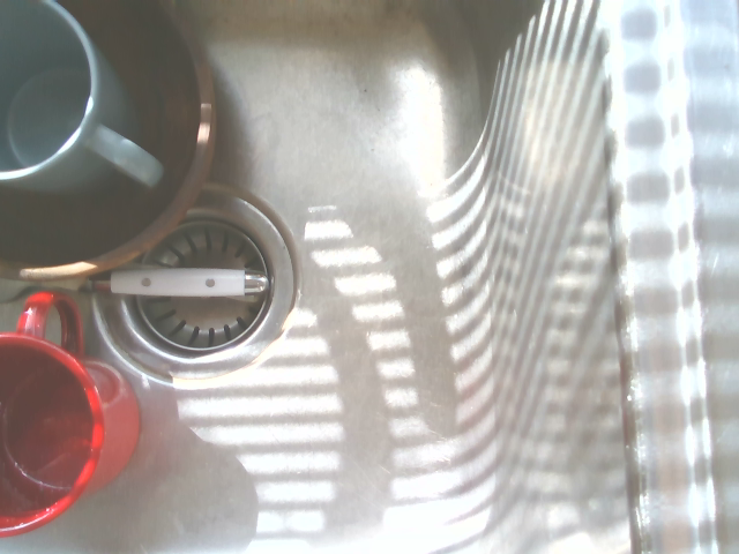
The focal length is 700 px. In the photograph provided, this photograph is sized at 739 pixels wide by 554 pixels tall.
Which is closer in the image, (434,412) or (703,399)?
(703,399)

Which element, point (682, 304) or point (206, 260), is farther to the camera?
point (206, 260)

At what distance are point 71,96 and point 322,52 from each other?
0.475ft

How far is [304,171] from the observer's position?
0.404 meters

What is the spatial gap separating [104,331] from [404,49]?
0.236 m

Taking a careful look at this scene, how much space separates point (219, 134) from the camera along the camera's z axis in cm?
40.6

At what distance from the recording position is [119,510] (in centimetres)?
39.4

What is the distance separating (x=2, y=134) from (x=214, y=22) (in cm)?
13.3

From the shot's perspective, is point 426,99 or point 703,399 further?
point 426,99

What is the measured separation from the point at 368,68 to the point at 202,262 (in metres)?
0.149

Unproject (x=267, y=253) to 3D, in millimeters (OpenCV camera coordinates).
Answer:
(-60, -10, 403)

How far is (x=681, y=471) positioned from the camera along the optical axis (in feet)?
0.668

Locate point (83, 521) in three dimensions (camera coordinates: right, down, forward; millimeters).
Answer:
(-160, 140, 394)

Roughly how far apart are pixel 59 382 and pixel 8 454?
45 mm

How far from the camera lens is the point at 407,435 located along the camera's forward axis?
1.294 ft

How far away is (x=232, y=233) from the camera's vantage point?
16.07 inches

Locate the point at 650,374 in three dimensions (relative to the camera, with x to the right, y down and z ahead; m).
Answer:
(0.082, 0.030, 0.207)

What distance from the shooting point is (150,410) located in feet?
1.303

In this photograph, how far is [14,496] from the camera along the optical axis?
1.213 feet

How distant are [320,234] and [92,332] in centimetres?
14.0

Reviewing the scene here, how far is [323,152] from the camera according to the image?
0.405 m
